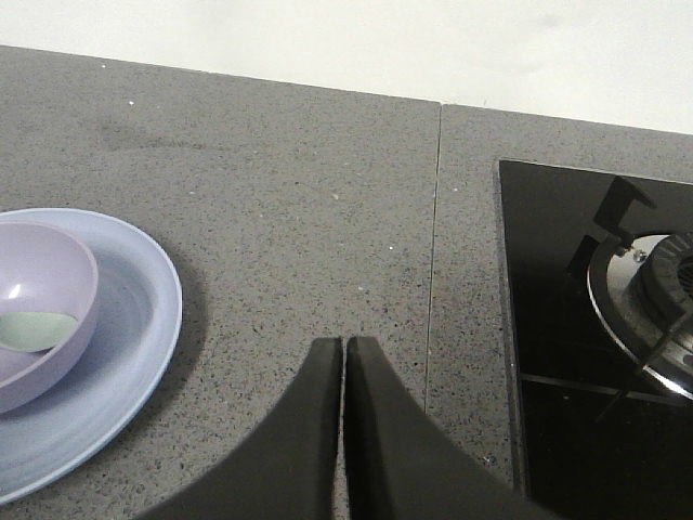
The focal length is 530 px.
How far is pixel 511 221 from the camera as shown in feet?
1.576

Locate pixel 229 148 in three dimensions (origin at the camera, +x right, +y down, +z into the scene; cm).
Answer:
(-12.0, -9.6, 54.1)

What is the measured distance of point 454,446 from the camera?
0.076 meters

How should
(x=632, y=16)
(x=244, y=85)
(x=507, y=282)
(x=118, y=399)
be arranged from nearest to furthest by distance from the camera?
(x=118, y=399) → (x=507, y=282) → (x=632, y=16) → (x=244, y=85)

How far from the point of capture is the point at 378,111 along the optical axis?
609 mm

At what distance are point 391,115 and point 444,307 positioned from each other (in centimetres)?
27.8

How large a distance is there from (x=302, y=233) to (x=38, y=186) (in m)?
0.244

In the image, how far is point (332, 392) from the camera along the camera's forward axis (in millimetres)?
91

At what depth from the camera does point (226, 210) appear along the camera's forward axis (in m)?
0.473

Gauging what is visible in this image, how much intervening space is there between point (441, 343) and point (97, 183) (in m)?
0.339

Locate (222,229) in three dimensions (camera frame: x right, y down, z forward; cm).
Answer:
(-10.7, -1.3, 45.6)

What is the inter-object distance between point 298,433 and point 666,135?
658 millimetres

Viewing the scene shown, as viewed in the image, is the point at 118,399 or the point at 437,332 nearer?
the point at 118,399

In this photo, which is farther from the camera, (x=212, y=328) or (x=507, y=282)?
(x=507, y=282)

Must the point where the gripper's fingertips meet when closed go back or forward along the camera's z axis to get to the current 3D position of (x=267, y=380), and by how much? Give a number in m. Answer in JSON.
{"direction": "forward", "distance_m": 0.233}

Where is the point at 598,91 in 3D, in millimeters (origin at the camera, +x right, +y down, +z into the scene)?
(279, -171, 601)

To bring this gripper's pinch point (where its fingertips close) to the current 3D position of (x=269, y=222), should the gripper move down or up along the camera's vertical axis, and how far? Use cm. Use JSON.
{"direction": "up", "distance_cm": 4.9}

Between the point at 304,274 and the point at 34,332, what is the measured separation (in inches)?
7.47

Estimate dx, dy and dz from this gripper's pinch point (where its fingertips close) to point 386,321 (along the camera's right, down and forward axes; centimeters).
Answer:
(2.8, 2.7, 27.4)

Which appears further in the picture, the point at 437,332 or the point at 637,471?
the point at 437,332

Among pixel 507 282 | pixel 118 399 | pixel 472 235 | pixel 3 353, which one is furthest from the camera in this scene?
pixel 472 235

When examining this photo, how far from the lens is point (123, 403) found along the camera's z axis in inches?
12.45

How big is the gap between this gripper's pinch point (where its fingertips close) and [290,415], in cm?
3.9

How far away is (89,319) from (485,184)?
368mm

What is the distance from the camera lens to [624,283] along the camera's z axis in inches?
16.41

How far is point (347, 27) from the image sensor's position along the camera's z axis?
590mm

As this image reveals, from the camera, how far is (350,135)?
0.571 m
